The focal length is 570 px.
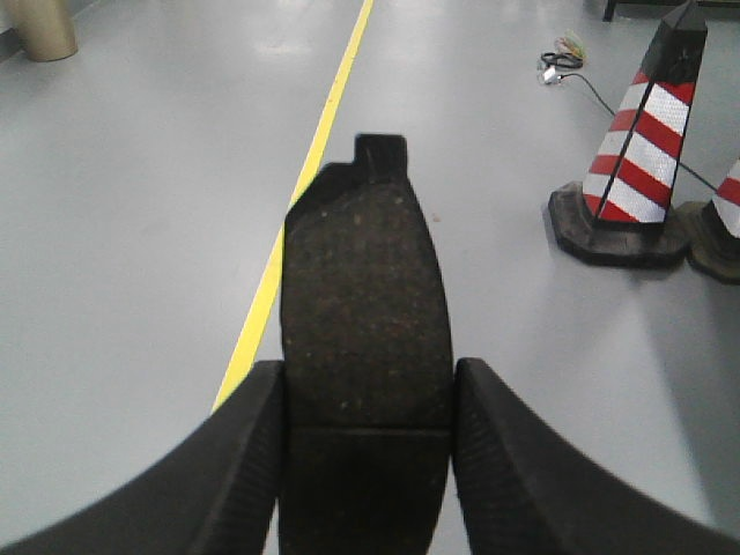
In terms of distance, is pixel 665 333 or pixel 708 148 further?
pixel 708 148

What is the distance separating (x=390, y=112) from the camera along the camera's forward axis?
2.397 meters

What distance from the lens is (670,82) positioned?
57.09 inches

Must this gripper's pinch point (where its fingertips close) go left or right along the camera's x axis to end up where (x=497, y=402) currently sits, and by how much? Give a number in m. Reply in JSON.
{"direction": "right", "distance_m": 0.021}

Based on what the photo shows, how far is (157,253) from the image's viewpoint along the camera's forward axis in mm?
1703

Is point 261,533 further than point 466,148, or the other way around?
point 466,148

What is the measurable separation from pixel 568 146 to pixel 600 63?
34.31 inches

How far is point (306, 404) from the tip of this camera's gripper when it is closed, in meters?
0.032

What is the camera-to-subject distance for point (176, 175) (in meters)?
2.027

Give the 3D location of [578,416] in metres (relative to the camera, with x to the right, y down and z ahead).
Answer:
(0.462, 0.349, 1.284)

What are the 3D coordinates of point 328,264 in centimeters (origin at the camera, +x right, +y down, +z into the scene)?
(-1.2, 0.1, 15.8)

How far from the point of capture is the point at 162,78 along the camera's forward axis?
2.656m

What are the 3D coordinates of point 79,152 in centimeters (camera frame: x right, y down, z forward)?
(-109.1, -40.6, 215.6)

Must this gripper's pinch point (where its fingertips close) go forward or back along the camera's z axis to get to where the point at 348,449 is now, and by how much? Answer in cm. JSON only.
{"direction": "forward", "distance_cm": 2.6}

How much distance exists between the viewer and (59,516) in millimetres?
1114

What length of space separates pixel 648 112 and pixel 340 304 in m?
1.575

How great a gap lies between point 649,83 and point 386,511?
1.571m

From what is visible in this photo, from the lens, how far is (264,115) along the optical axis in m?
2.373

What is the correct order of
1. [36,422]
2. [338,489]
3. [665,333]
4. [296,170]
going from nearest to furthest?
1. [338,489]
2. [36,422]
3. [665,333]
4. [296,170]

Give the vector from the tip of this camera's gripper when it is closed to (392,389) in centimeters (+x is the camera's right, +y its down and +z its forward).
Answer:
(0.6, 0.5, 3.4)

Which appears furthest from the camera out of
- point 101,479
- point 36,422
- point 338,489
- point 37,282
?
point 37,282

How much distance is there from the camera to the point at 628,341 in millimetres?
1449

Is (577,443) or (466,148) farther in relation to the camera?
(466,148)

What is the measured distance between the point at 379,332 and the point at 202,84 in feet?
8.801

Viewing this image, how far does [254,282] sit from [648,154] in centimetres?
112.8

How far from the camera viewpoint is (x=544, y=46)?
2952 millimetres

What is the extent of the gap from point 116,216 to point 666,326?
5.404 feet
